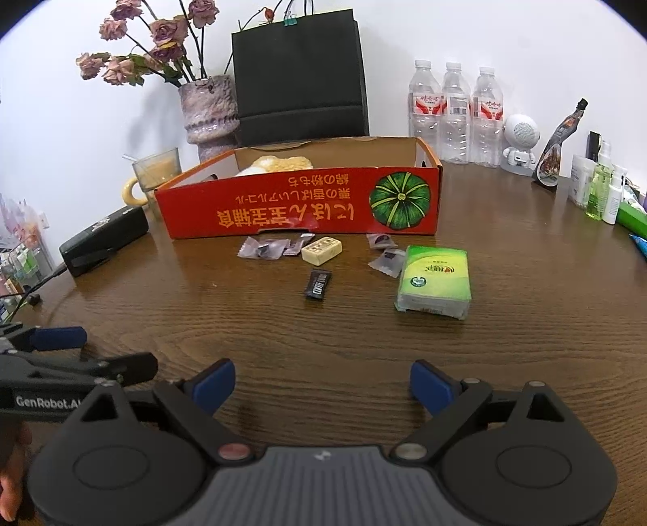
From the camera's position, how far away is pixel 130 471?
1.66 inches

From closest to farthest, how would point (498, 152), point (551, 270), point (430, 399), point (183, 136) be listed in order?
point (430, 399) < point (551, 270) < point (498, 152) < point (183, 136)

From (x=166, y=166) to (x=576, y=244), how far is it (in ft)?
1.95

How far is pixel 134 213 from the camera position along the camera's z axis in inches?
14.78

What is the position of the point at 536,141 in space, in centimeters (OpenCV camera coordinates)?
(44.6, -31.6, 45.7)

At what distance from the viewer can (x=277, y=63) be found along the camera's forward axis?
45.0 cm

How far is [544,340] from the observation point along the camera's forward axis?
0.543 ft

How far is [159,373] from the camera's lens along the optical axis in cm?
17.9

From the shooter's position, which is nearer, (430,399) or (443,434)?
(443,434)

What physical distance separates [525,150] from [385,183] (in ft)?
1.57

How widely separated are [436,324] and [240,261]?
19.1 centimetres

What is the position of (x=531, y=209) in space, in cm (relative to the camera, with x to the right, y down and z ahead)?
(29.7, -11.8, 34.6)

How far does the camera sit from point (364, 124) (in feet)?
1.64

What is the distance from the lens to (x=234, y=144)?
0.62m

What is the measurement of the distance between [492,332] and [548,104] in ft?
2.12

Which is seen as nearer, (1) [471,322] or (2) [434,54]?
(1) [471,322]

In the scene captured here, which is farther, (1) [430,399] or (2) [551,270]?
(2) [551,270]

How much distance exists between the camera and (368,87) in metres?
0.54

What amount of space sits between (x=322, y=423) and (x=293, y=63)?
584mm

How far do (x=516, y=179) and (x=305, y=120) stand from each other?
43.0 centimetres

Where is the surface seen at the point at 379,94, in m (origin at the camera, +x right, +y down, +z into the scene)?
(0.119, -0.430, 0.547)

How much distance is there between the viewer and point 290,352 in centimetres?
18.7

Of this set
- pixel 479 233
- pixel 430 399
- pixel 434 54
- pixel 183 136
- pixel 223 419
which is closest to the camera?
pixel 430 399
